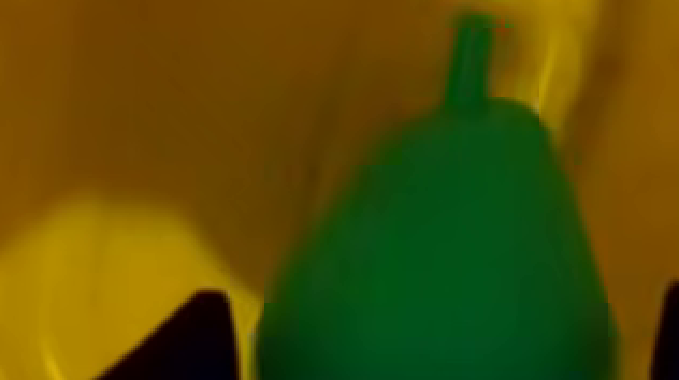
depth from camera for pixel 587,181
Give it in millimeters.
Somewhere near 201 millimeters.
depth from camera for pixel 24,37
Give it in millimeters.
Somewhere near 169 millimeters.
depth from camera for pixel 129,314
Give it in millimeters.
Somewhere near 212 millimeters.
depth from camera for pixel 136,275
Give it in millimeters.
Somewhere near 210 millimeters.
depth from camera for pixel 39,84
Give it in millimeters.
Somewhere near 177 millimeters.
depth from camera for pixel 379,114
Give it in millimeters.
Somewhere near 200 millimeters.
